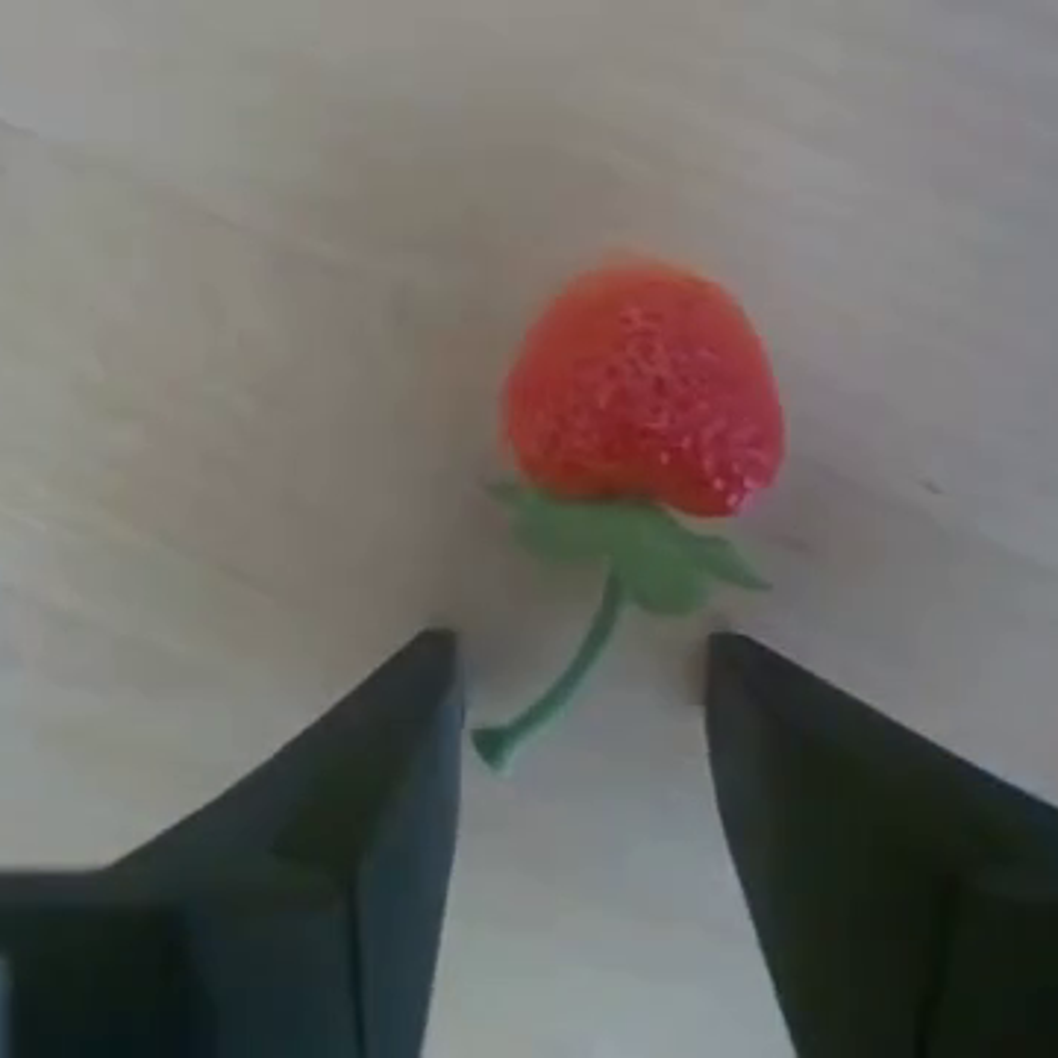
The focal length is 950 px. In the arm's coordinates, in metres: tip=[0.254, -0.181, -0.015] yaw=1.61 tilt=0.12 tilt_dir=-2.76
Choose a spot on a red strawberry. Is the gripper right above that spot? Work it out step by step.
Red strawberry: pixel (642, 383)
Where the gripper would land: (596, 681)
Gap right in the picture ≈ 0.003 m
Gap up in the picture ≈ 0.035 m
Picture right, in the arm's axes = (cos(yaw), sin(yaw)) = (cos(1.61), sin(1.61)) = (-0.039, 0.999)
Picture up, in the arm's axes = (-sin(yaw), cos(yaw)) = (-0.999, -0.039)
Move = gap right × picture right + gap up × picture up = 0.003 × (-0.039, 0.999) + 0.035 × (-0.999, -0.039) = (-0.035, 0.002) m
Goal = tip + move = (0.254, -0.181) + (-0.035, 0.002) = (0.219, -0.179) m
Length of the move = √((-0.035)² + 0.002²) = 0.035 m
Lined up (within 0.02 m)? 0.035 ≥ 0.02, so no
